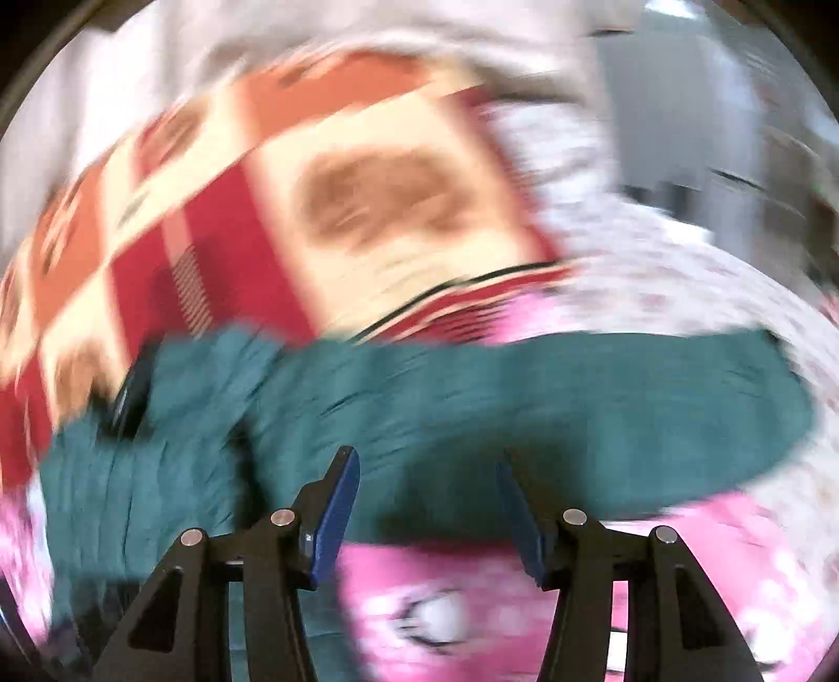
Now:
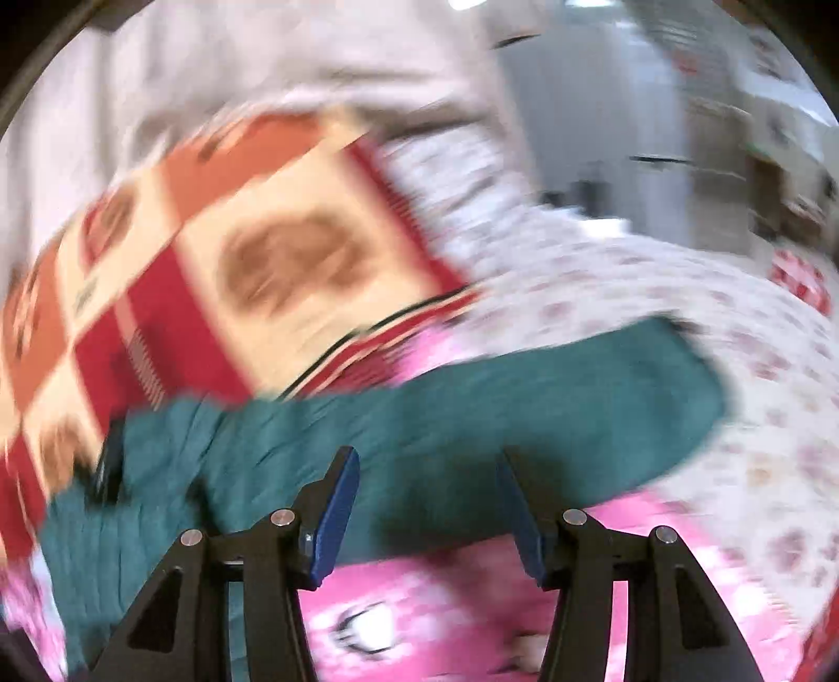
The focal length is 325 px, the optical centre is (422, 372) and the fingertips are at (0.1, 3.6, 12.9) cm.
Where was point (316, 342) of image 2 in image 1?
[404, 286]
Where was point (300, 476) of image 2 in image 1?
[379, 433]
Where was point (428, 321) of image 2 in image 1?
[527, 286]
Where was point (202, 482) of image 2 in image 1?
[247, 426]
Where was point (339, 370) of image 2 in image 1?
[429, 319]
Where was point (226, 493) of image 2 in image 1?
[277, 443]
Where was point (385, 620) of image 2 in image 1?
[458, 609]
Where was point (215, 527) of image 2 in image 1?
[256, 484]
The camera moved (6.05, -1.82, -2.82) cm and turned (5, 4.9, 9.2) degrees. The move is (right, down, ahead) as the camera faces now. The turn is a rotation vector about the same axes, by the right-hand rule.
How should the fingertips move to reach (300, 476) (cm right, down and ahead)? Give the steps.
In image 1: (379, 433)
Lens distortion: too large to triangulate
Estimated depth ≈ 24.5 cm
Right of the camera ≈ -10.1 cm
Down from the camera ≈ 8.6 cm
Offset = (right, down, depth) - fingertips = (-10.1, 8.6, 24.5) - (0.1, 3.6, 12.9) = (-10.2, 5.0, 11.6) cm
If I closed now, would that point be between the fingertips? no
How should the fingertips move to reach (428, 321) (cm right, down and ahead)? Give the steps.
In image 1: (527, 286)
Lens distortion: too large to triangulate
Estimated depth ≈ 35.8 cm
Right of the camera = (x - centre x) × depth / focal length = (428 - 422) × 35.8 / 325 = 0.7 cm
Down from the camera = (y - centre y) × depth / focal length = (321 - 372) × 35.8 / 325 = -5.6 cm
Offset = (right, down, depth) - fingertips = (0.7, -5.6, 35.8) - (0.1, 3.6, 12.9) = (0.6, -9.2, 22.9) cm
If I closed now, would that point be between the fingertips? no
